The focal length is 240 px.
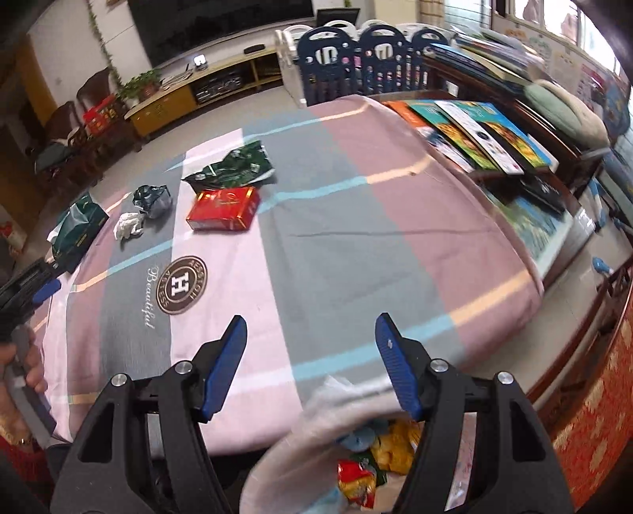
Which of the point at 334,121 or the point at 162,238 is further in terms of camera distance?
the point at 334,121

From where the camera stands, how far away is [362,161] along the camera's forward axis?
331mm

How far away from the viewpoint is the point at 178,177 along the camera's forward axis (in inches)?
15.41

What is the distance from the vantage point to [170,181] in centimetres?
39.0

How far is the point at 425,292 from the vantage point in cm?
21.8

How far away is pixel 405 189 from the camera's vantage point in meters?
0.291

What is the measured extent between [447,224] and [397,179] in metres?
0.094

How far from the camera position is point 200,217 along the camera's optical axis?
11.40 inches

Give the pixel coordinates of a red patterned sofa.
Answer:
(594, 415)

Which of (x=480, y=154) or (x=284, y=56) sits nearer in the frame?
(x=480, y=154)

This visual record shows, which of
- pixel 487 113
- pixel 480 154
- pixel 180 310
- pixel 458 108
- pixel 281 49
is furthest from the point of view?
pixel 281 49

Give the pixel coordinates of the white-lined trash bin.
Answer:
(348, 447)

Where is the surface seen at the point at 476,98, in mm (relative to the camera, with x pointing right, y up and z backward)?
(428, 413, -427)

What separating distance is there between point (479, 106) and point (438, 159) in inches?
11.68

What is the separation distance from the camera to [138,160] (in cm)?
159.4

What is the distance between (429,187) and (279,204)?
0.199 meters

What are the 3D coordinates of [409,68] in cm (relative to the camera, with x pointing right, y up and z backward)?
(64.7, 126.8, -117.6)

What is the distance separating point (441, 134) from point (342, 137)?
0.550 ft

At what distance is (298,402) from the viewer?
0.596ft
